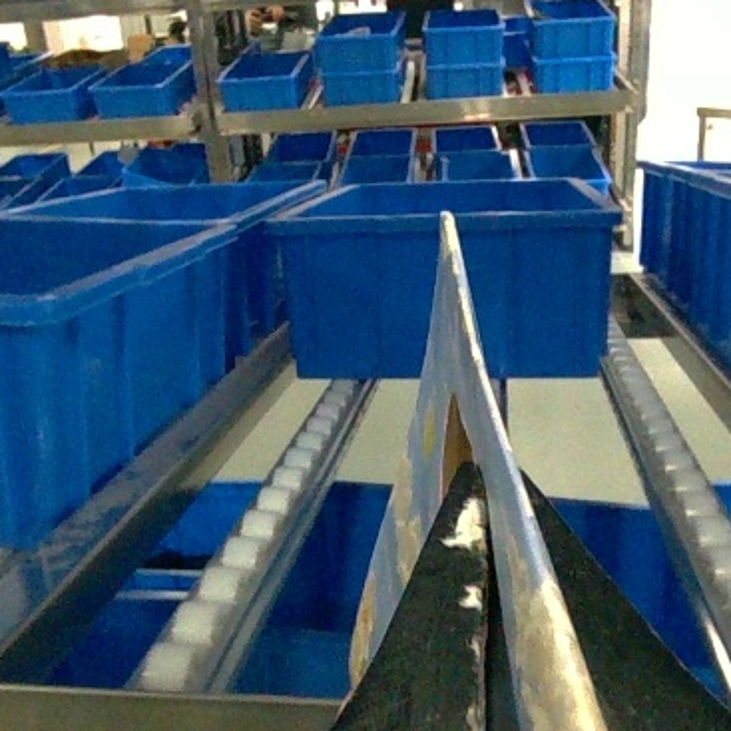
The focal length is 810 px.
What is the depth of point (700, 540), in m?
0.506
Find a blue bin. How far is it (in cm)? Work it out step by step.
Pixel: (361, 301)
Edges: (288, 281), (609, 277)
Apparent size = sqrt((609 - 288)**2 + (281 - 277)**2) = 321 px
Real size ~ 31.5 cm
Distance from the camera = focal length * real size / apparent size = 810 * 31.5 / 321 = 79.5 cm
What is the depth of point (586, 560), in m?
0.076
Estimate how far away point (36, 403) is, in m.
0.473
